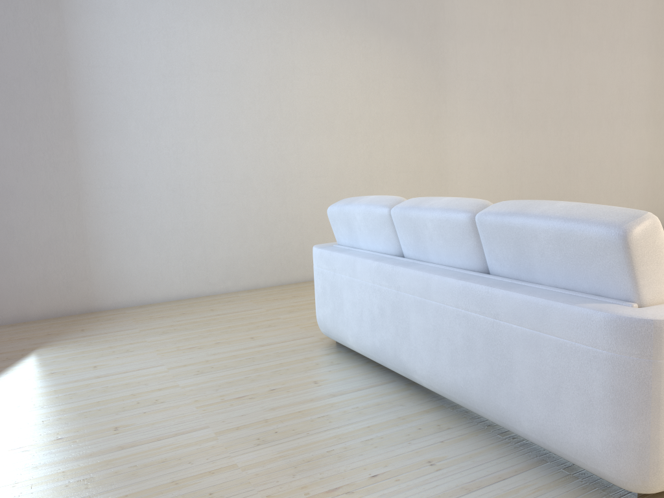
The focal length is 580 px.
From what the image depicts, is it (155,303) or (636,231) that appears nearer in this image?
(636,231)

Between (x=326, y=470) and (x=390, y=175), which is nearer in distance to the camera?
(x=326, y=470)

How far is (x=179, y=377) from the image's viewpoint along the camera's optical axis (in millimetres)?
2905

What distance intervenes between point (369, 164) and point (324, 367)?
2903 millimetres

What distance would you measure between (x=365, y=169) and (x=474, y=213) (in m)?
3.32

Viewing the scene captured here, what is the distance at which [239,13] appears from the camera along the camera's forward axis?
4734mm

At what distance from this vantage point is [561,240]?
1803 millimetres

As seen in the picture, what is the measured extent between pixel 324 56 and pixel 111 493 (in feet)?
13.7

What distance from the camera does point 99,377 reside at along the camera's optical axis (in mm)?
2952

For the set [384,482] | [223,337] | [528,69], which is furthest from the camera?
[528,69]

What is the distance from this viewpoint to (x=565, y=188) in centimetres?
668

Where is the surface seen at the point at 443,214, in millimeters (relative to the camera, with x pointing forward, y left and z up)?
(2299, -445, 136)

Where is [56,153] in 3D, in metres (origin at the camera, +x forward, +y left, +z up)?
(4.22, 2.02, 0.70)

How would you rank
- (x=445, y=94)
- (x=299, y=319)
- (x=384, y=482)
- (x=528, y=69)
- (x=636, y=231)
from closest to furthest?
(x=636, y=231) → (x=384, y=482) → (x=299, y=319) → (x=445, y=94) → (x=528, y=69)

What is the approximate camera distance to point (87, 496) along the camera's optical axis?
184cm

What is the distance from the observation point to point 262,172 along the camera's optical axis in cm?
496

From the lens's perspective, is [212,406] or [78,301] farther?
[78,301]

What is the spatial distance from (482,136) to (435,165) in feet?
2.25

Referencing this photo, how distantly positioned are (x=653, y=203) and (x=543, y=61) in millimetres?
2602

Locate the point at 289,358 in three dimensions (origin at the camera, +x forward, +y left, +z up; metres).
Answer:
(3.10, 0.23, -0.59)

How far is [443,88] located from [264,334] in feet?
11.2

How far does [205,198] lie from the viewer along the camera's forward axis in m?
4.75

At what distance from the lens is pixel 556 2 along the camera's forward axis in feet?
20.8
